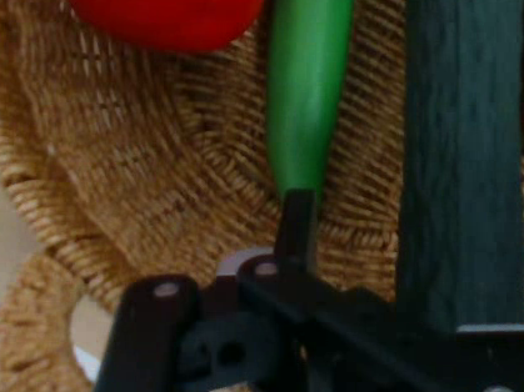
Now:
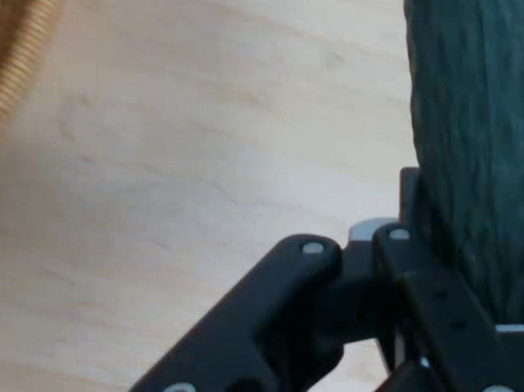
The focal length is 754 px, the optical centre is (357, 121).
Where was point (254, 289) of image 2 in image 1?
on the gripper
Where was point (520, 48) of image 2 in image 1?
moved
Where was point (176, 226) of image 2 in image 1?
out of view
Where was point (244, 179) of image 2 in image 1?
out of view
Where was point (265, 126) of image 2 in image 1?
out of view
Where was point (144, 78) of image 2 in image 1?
out of view
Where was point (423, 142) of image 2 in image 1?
moved
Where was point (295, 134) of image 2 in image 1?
out of view
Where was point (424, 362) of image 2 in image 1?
on the gripper
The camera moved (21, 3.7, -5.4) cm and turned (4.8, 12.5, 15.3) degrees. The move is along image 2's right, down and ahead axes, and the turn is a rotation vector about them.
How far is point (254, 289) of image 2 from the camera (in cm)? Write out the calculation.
In image 1: it moves with the camera, so can't triangulate
Depth by eye ≈ 13.1 cm
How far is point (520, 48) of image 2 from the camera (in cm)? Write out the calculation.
In image 1: it moved, so can't triangulate
Depth by eye ≈ 16.3 cm
